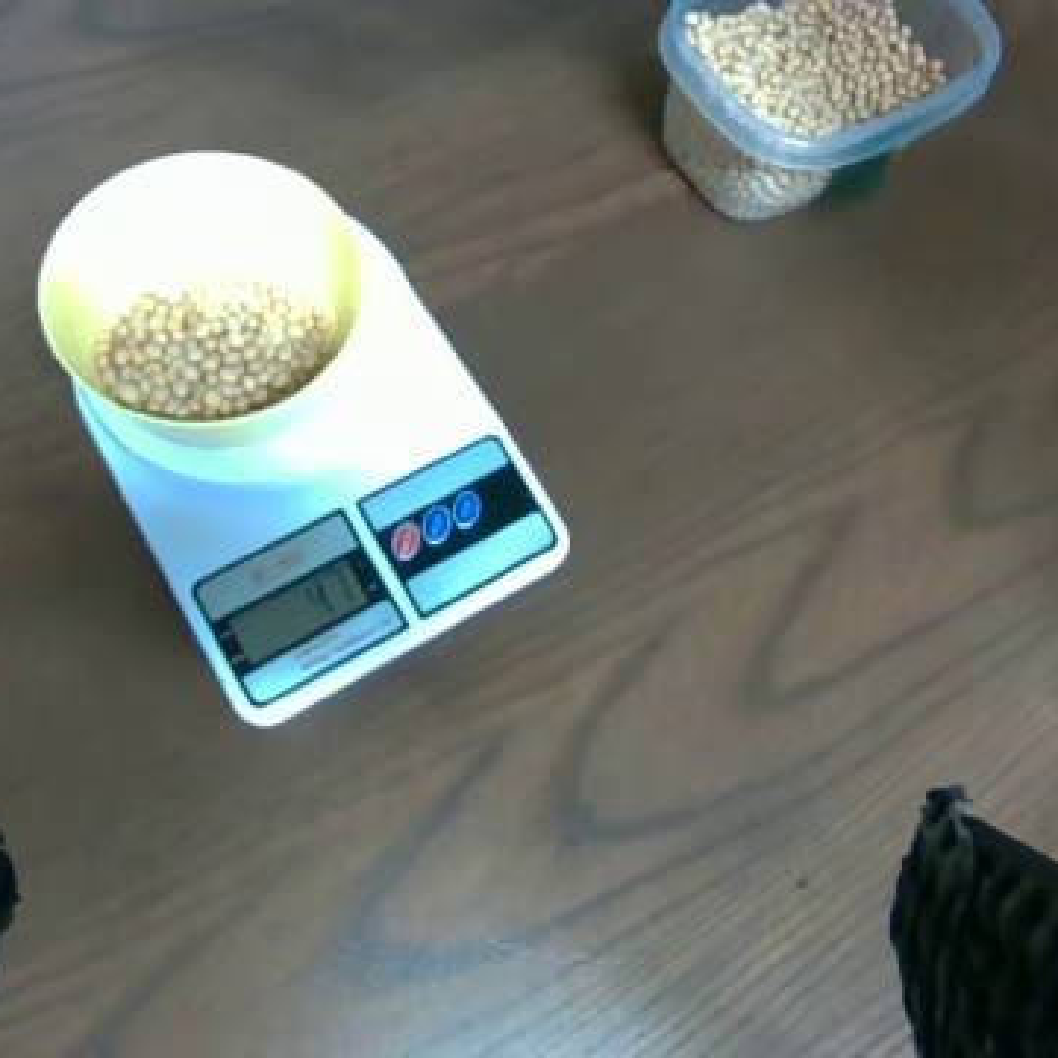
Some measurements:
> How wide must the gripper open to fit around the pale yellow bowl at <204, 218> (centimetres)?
about 12 cm
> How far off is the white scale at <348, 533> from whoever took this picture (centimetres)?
about 38 cm
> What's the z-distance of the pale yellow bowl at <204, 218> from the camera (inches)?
about 15 in
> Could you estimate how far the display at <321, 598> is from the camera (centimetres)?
about 37 cm
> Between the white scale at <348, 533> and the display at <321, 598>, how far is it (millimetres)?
about 28 mm
